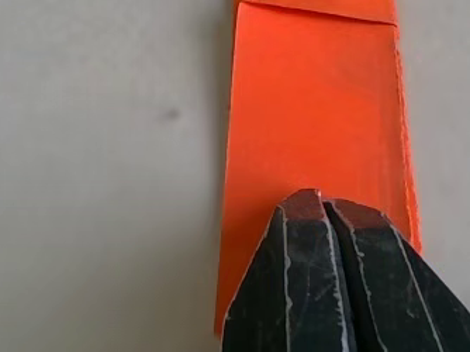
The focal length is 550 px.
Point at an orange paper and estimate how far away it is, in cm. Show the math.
Pixel: (317, 85)
Opposite edges: (232, 76), (402, 84)
Apparent size = √((402 - 232)² + (84 - 76)²) = 170 px
Physical size ≈ 3.7 cm
Depth = focal length × physical size / apparent size = 550 × 3.7 / 170 = 12.0 cm
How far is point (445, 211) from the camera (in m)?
0.110
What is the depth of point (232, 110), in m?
0.115
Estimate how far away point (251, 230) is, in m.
0.106
